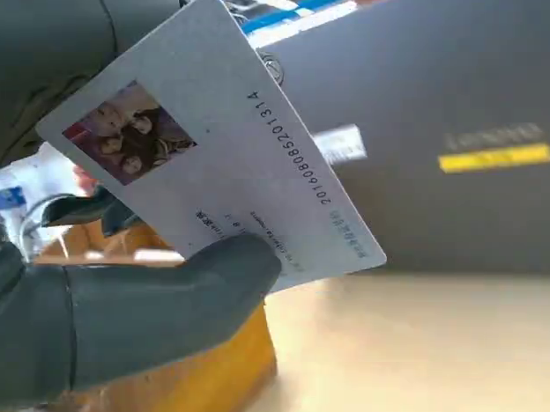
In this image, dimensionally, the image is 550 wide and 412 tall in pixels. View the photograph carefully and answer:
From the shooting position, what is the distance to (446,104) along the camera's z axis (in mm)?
300

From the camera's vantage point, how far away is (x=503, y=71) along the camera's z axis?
0.901ft

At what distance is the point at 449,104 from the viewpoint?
29.9cm

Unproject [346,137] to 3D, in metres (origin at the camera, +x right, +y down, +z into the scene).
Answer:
(0.064, -0.062, 0.347)

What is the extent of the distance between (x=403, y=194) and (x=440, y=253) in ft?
0.222

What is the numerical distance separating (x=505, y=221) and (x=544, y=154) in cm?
6.1

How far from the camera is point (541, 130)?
0.281 metres

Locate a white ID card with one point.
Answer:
(212, 163)

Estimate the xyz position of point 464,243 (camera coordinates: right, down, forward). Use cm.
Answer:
(16.8, 3.4, 34.3)

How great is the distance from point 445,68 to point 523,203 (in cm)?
12.5

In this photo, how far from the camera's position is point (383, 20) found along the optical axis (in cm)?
29.2

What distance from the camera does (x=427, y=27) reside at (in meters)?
0.282

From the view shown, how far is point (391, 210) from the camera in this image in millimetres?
361

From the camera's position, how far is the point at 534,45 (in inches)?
10.27

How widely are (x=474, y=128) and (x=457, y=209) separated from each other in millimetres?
72
